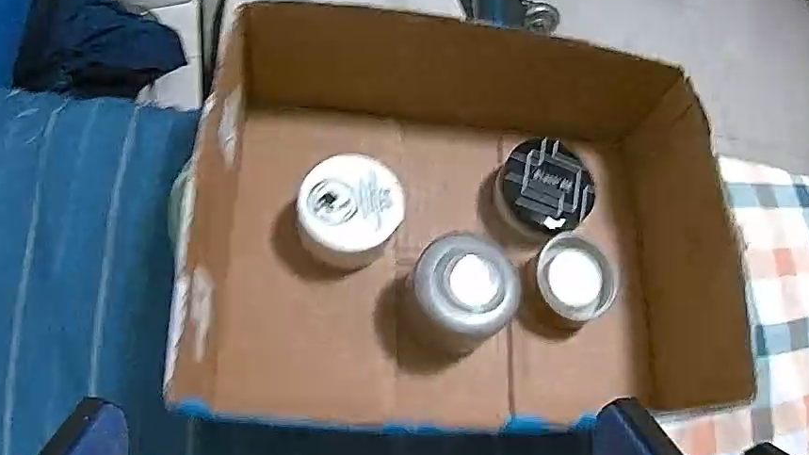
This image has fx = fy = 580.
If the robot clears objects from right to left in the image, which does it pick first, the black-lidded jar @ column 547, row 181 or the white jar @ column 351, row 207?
the black-lidded jar

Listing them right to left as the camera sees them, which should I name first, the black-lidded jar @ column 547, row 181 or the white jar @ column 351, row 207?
the black-lidded jar

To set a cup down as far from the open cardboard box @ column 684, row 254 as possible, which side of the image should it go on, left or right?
left

